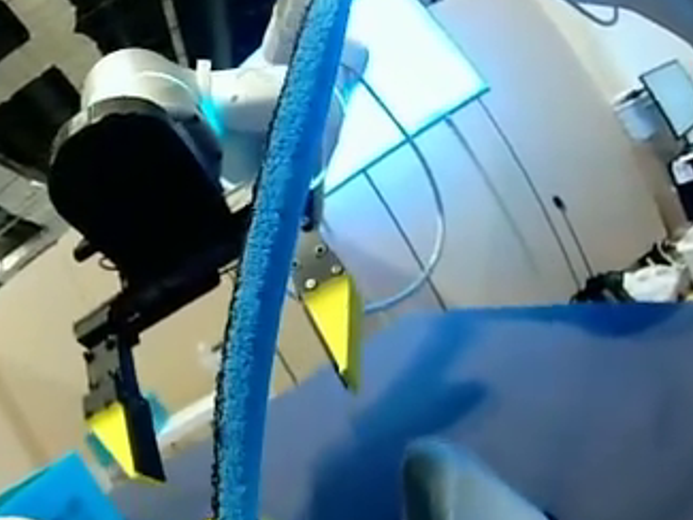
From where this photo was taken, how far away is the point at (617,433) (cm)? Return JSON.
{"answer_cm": 23.7}
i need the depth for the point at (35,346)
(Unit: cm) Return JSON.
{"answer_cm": 200.5}
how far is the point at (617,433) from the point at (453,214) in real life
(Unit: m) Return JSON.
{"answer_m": 2.024}
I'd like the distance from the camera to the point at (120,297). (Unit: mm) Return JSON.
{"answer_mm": 204}
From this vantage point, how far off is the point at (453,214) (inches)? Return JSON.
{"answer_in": 86.7}
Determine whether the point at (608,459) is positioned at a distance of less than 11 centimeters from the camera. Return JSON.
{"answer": false}
